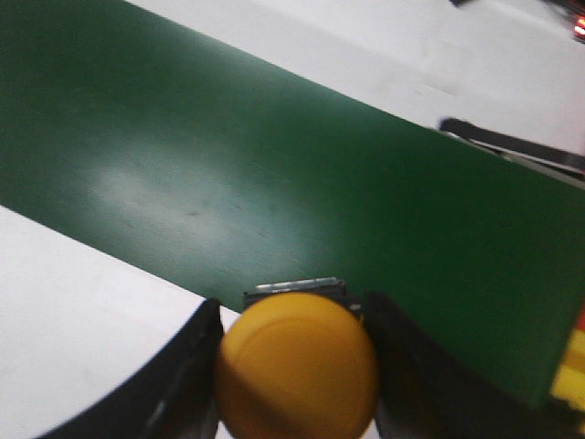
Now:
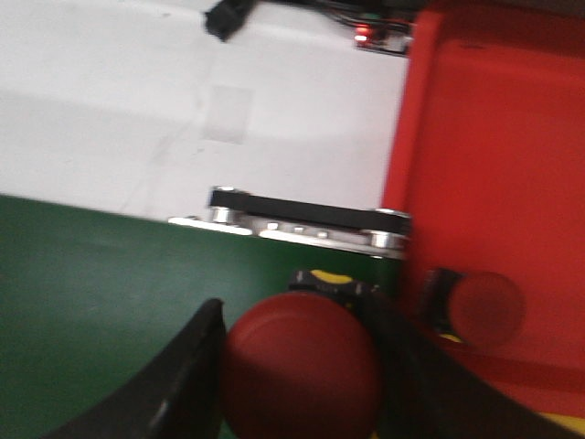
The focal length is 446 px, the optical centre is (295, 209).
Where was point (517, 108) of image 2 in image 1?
out of view
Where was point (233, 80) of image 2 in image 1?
[458, 40]
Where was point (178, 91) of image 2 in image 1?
[408, 38]
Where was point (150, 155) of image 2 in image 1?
[374, 86]
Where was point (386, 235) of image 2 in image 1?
out of view
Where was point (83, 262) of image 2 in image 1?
[346, 146]
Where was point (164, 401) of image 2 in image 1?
on the gripper
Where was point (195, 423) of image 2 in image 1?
on the gripper
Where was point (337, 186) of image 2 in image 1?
hidden
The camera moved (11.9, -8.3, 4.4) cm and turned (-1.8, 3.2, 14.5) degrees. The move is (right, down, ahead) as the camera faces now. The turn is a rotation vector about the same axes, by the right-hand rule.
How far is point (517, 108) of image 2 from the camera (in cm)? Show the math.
In image 1: out of view, so can't triangulate
Estimated depth ~ 32.1 cm
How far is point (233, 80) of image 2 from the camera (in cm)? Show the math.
In image 1: (458, 40)
Lens distortion: small
Corrected for the turn = (458, 40) rotated by (1.8, -3.2, -14.5) degrees = (384, -6)
Parallax in x = 384 - 233 = 151 px
Pixels from centre = 384 - 295 = 89 px
Depth = (focal length * move right - pixels from centre * move ahead) / parallax = (446 * 11.9 - 89 * 4.4) / 151 = (5307.4 - 391.6) / 151 = 4915.8 / 151 = 32.6 cm
